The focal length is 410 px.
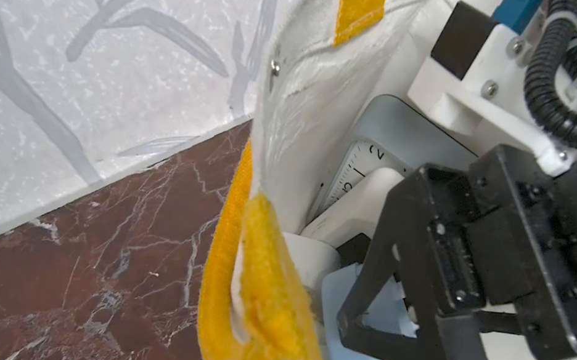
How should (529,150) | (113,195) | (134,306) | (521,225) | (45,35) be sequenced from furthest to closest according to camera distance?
(113,195) → (45,35) → (134,306) → (529,150) → (521,225)

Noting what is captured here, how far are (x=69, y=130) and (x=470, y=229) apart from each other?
518 mm

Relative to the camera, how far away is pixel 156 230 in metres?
0.480

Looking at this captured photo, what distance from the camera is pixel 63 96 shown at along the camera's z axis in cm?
51.7

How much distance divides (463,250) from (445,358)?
0.034 meters

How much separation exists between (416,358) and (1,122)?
0.526 m

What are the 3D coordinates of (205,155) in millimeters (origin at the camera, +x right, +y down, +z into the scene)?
(-99, -25, 546)

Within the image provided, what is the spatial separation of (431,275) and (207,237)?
1.181ft

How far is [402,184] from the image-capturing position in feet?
0.457

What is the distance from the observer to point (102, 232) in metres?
0.497

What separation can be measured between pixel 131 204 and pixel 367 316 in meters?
0.405

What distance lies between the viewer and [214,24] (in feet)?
1.756

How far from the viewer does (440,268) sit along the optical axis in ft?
0.396

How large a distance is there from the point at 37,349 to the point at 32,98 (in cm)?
25.1

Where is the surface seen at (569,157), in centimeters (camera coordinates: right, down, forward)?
(10.0, -0.8, 13.8)

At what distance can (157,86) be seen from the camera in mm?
550

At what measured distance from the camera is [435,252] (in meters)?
0.123

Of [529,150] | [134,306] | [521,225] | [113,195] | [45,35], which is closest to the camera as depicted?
[521,225]

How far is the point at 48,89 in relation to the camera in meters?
0.508

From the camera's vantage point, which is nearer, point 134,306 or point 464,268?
point 464,268

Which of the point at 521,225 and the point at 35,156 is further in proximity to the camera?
the point at 35,156

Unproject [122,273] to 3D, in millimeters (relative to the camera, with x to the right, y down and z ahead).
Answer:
(-169, 94, 451)

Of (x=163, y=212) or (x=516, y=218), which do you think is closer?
(x=516, y=218)
